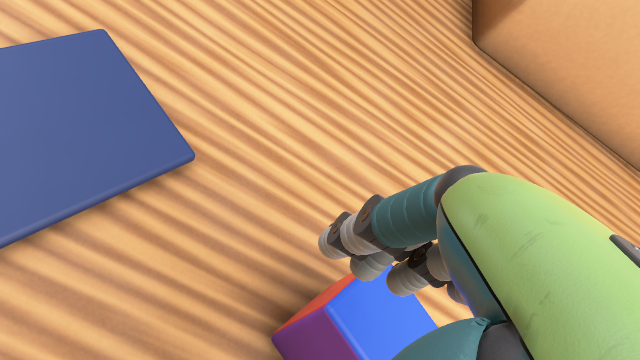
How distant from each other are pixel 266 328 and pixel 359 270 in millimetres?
104

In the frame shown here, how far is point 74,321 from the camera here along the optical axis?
0.25m

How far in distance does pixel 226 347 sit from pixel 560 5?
0.50m

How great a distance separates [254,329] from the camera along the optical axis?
0.985 ft

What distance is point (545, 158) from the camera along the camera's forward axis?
0.60 m

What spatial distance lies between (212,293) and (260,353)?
0.04 m

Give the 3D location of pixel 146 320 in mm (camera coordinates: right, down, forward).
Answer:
(-85, 69, 270)

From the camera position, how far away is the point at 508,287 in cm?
9.8

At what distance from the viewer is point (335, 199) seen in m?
0.38

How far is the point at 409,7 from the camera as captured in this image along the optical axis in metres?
0.59

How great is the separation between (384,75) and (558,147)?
0.846 ft

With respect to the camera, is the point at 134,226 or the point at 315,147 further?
the point at 315,147

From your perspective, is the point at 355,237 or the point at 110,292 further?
the point at 110,292

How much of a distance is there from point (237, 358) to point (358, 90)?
0.838 ft

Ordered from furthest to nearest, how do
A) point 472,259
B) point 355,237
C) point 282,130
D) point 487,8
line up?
point 487,8 → point 282,130 → point 355,237 → point 472,259

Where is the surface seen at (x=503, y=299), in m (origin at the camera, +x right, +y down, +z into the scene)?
(0.033, 0.021, 0.098)

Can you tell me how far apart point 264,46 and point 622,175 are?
1.684 ft

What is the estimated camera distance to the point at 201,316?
28.7 cm

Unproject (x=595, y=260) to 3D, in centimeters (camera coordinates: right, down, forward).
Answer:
(4.7, 1.4, 9.4)

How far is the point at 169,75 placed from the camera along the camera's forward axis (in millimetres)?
354

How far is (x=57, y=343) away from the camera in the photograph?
0.797 ft

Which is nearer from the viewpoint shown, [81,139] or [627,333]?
[627,333]

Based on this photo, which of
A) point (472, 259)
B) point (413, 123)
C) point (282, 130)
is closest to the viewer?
point (472, 259)
